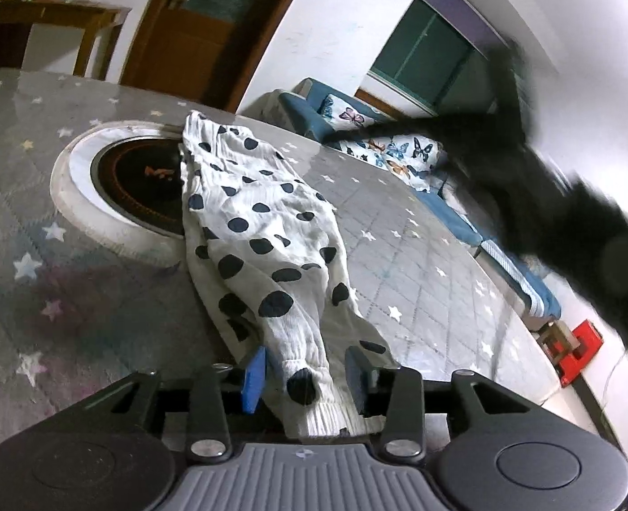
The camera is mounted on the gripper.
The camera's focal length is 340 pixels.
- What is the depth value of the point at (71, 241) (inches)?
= 8.1
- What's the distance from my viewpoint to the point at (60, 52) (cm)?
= 139.0
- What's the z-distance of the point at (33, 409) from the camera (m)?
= 0.112
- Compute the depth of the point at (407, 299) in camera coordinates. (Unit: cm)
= 38.9
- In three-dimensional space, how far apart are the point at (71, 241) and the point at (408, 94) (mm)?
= 3389
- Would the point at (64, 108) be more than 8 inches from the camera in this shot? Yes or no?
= yes
